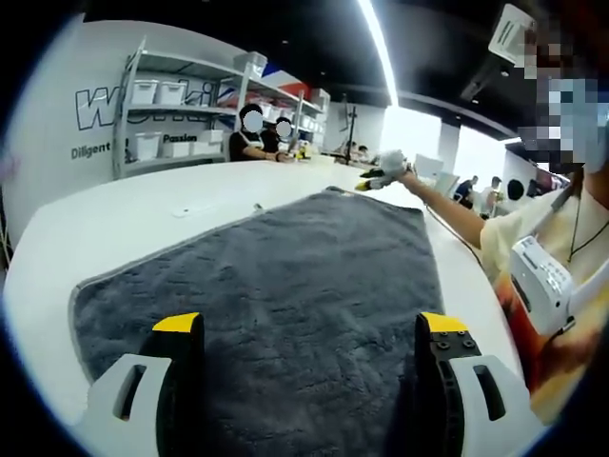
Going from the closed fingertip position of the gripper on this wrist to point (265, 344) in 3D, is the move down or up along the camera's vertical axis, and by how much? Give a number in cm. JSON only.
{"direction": "down", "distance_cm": 3.4}

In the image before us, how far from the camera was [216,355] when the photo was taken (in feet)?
0.361

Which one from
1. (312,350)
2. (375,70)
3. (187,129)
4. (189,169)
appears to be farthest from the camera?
(375,70)

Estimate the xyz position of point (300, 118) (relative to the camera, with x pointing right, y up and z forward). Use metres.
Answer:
(-0.158, 2.186, 3.585)

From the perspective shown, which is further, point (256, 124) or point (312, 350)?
point (256, 124)

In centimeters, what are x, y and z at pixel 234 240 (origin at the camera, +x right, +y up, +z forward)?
(-9.7, -1.5, 25.5)

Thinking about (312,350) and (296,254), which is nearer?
(312,350)

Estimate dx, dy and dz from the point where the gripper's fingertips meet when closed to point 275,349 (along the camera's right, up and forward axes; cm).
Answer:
(-2.1, -3.7, 0.2)

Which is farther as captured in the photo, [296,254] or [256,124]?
[256,124]

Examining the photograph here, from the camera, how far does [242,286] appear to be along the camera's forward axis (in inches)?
7.13

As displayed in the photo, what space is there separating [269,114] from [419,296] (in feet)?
10.984

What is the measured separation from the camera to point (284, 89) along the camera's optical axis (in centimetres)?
375.3

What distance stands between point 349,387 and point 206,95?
3.328 metres

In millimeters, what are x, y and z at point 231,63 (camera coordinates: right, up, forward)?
(-1203, 2602, 2202)

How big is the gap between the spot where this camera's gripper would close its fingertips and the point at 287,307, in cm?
5.0

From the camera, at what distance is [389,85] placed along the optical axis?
322.0 cm

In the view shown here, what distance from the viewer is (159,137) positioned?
5.035ft

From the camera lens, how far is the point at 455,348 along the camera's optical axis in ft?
0.211

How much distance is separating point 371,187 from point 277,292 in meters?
0.523

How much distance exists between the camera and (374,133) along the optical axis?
219.86 inches

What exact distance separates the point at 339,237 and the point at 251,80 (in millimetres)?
2941

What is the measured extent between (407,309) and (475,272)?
23.1 cm

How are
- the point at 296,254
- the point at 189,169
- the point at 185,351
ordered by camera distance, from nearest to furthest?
the point at 185,351 < the point at 296,254 < the point at 189,169

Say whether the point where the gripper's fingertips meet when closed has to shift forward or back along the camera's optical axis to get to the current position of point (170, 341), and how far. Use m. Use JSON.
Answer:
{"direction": "back", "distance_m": 0.056}

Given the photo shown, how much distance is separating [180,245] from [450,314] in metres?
0.346

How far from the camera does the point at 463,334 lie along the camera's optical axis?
7.1cm

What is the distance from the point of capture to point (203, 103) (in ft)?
7.339
